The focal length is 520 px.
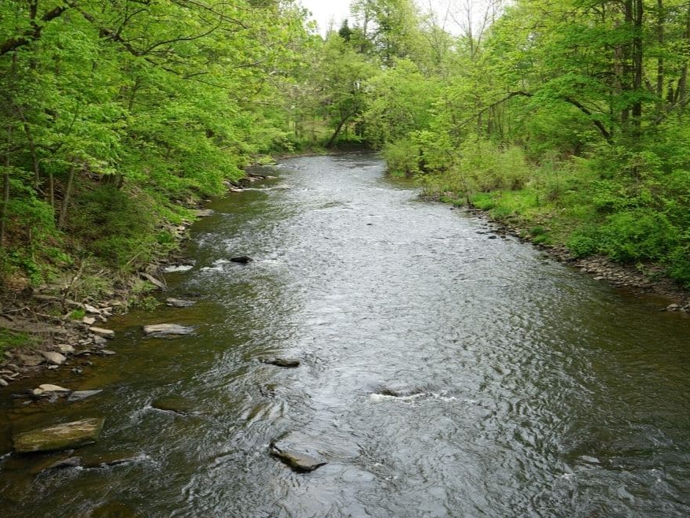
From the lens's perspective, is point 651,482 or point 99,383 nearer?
point 651,482

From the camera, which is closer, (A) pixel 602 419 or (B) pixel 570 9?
(A) pixel 602 419

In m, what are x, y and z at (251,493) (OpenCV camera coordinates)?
(-1.13, 2.83, 6.24)

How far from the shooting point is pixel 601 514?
5951 millimetres

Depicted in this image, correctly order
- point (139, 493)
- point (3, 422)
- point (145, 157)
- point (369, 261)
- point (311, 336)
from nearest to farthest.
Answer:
1. point (139, 493)
2. point (3, 422)
3. point (311, 336)
4. point (145, 157)
5. point (369, 261)

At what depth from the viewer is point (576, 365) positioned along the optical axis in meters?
9.68

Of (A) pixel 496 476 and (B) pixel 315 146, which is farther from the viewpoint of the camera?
(B) pixel 315 146

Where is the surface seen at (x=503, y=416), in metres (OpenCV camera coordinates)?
(2.42, 2.42, 7.99)

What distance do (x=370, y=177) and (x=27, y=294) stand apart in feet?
95.9

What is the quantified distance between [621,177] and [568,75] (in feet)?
12.9

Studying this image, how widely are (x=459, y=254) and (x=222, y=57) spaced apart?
32.0 ft

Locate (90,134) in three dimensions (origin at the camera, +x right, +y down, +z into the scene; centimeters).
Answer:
(-467, -229, 937)

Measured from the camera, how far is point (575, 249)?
16706mm

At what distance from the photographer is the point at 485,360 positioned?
992cm

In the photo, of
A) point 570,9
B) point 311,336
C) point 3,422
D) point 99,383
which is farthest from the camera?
point 570,9

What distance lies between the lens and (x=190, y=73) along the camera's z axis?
1333 centimetres

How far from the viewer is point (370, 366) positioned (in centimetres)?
968

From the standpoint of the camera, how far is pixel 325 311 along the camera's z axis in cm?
1255

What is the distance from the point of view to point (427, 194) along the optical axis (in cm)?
2984

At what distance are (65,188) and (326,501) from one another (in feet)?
36.6

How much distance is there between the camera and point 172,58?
1226 cm

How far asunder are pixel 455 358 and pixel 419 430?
264 cm

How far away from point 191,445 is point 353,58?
5635 centimetres
